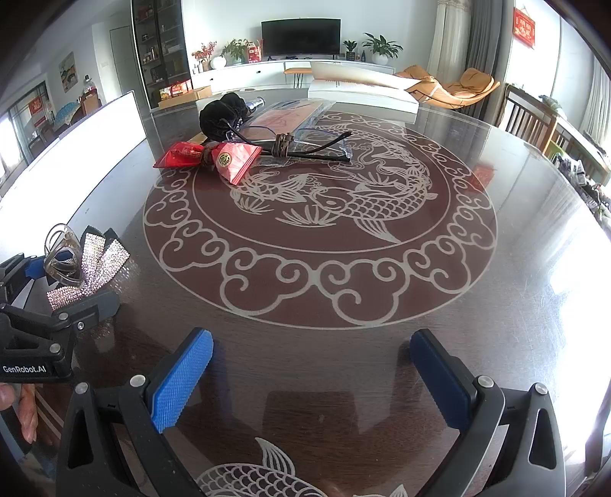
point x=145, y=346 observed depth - 0.141 metres
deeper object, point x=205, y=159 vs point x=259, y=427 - point x=205, y=159
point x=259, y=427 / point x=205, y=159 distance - 0.287 metres
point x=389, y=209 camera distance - 0.220 metres
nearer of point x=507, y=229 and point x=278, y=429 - point x=278, y=429
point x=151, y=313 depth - 0.158 metres
